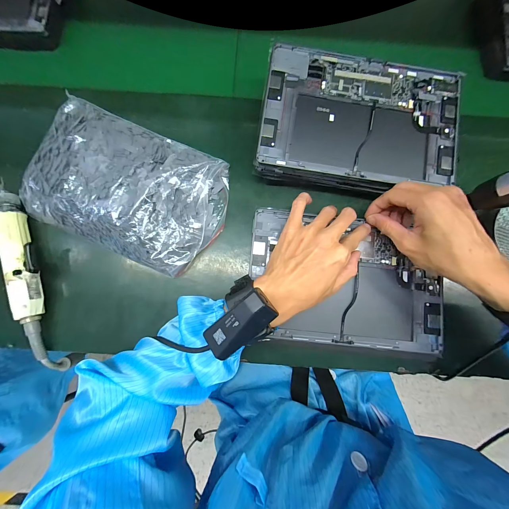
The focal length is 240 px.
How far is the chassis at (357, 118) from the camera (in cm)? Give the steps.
Edges: (261, 110), (456, 137)
Actual size: about 25.7 cm
Apparent size = sqrt((456 - 261)^2 + (137 - 110)^2) = 197 px
Distance = focal length * actual size / apparent size = 240 * 25.7 / 197 = 31.3 cm
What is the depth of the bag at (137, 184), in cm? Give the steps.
Edges: (37, 148), (222, 229)
Actual size: about 28.4 cm
Apparent size = sqrt((222 - 37)^2 + (229 - 148)^2) = 202 px
Distance = focal length * actual size / apparent size = 240 * 28.4 / 202 = 33.7 cm
